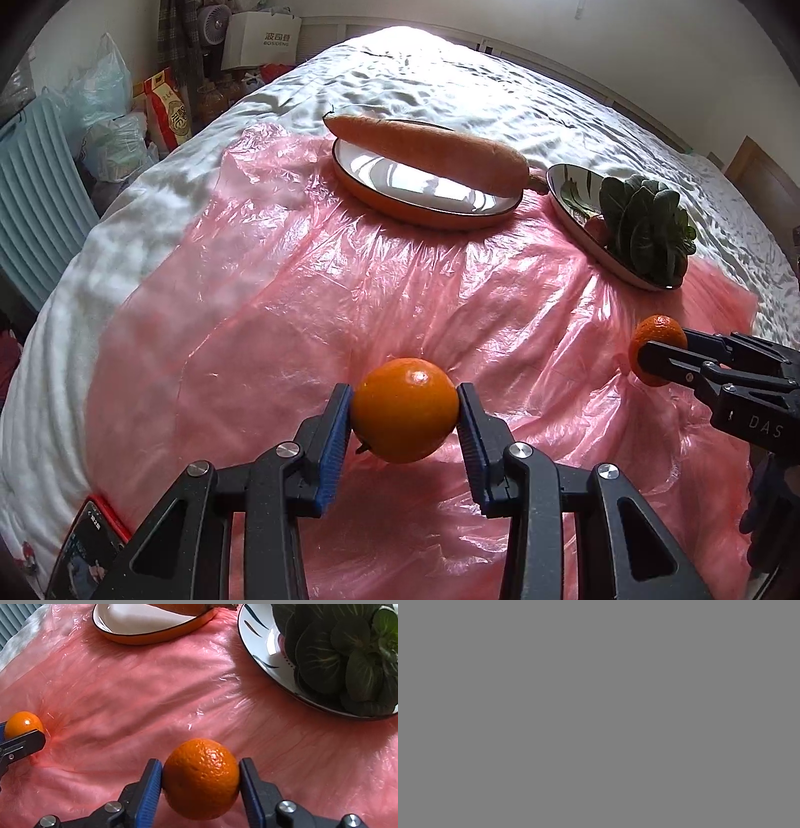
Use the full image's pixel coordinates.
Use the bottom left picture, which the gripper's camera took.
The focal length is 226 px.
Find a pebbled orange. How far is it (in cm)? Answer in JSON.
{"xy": [201, 777], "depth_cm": 9.9}
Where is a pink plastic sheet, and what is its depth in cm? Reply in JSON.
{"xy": [140, 694], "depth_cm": 18.4}
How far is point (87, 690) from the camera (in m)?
0.199
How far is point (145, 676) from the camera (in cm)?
19.3
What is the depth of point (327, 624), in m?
0.130
